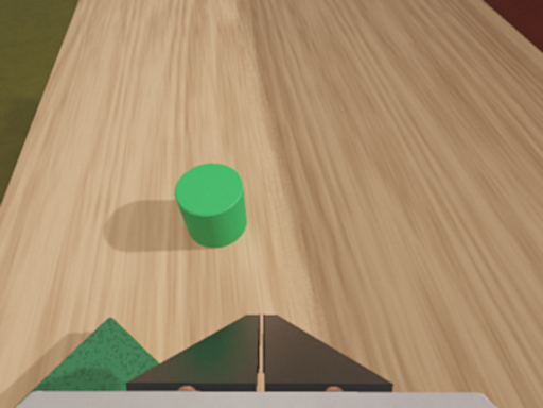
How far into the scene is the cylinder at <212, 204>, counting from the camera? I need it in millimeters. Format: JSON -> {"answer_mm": 237}
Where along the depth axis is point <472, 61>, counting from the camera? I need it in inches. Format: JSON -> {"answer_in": 16.4}
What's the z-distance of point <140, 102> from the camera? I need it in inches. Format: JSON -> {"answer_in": 14.8}
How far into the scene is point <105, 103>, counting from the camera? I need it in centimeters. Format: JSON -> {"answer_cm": 37.6}
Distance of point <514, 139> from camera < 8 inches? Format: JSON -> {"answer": false}
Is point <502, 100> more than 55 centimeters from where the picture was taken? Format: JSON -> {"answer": false}
